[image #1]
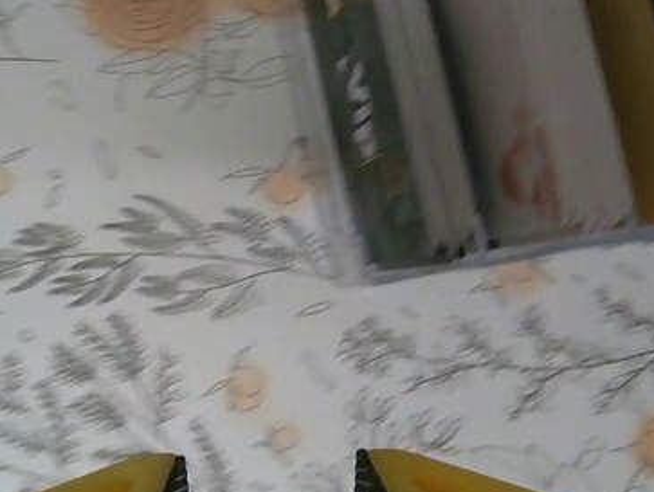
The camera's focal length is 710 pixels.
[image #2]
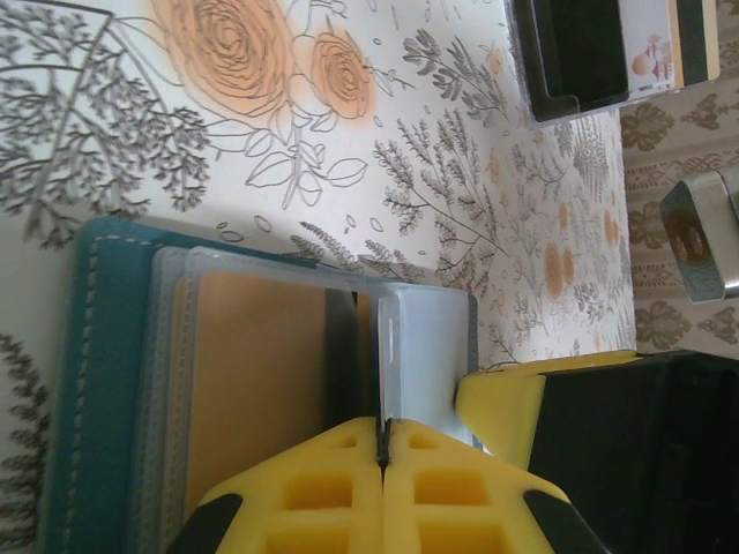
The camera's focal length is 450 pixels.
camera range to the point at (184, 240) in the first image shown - 214 millimetres
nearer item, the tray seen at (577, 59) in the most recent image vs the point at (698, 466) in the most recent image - the point at (698, 466) in the most recent image
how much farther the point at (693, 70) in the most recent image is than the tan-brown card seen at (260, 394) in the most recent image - 178 millimetres
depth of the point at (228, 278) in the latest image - 99 millimetres
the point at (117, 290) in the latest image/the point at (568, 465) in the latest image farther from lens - the point at (568, 465) in the latest image
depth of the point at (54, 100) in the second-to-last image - 212 millimetres
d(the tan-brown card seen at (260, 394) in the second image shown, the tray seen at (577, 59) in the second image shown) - 271 millimetres
